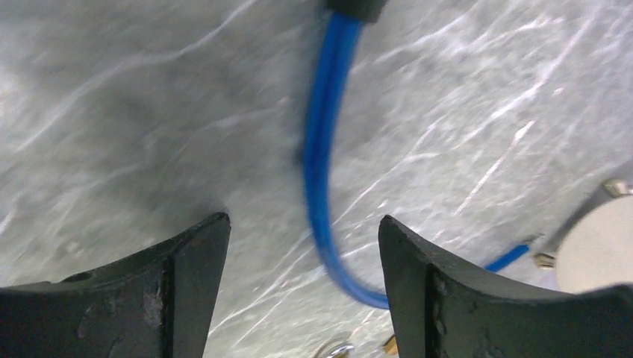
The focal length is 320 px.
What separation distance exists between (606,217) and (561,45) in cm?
37.9

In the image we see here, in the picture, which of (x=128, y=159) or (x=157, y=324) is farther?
(x=128, y=159)

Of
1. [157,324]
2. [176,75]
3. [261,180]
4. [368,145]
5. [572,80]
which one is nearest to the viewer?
[157,324]

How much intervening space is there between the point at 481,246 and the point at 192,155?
343mm

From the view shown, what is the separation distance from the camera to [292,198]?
0.550ft

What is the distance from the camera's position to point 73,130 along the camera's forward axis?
10.1 cm

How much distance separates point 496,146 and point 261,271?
0.638 ft

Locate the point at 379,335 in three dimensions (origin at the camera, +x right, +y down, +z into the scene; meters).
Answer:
(0.073, 0.175, 0.364)

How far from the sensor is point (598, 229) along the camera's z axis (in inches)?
18.04

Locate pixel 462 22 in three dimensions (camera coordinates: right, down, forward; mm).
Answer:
(71, -77, 155)

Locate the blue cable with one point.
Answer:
(317, 164)

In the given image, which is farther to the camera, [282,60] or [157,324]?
[282,60]

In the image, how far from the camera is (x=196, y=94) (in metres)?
0.113

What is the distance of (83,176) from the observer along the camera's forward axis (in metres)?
0.110

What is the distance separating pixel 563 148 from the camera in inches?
12.41

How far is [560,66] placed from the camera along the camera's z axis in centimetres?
22.4

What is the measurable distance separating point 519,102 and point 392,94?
0.123 m

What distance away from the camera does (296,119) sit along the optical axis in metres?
0.140
